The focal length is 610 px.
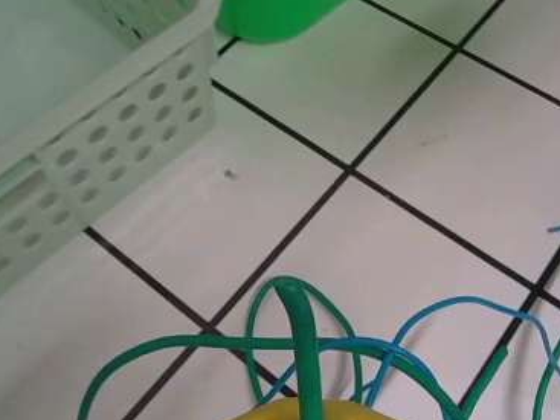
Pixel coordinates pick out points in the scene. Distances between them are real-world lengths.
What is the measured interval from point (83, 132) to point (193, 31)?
2.20 inches

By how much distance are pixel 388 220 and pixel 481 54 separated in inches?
4.60

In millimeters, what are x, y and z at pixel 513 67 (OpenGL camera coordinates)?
(125, 76, -316)

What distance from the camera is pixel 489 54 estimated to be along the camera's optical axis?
321 millimetres

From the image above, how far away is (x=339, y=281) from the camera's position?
10.29 inches

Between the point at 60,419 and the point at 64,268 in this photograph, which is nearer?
the point at 60,419

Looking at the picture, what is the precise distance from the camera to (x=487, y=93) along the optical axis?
0.308m

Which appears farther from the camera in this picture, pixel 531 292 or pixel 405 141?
pixel 405 141

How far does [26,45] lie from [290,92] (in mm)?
148

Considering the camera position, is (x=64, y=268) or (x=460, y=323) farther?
(x=64, y=268)

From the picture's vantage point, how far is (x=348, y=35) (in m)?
0.331

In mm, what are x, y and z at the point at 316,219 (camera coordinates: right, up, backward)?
(17, -4, -277)

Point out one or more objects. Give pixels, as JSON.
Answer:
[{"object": "green strand", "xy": [304, 353]}]

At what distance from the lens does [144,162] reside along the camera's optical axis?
0.905 ft

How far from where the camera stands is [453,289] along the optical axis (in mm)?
257

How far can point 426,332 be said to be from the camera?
0.248m

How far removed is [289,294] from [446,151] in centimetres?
22.9

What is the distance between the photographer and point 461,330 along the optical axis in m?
0.248
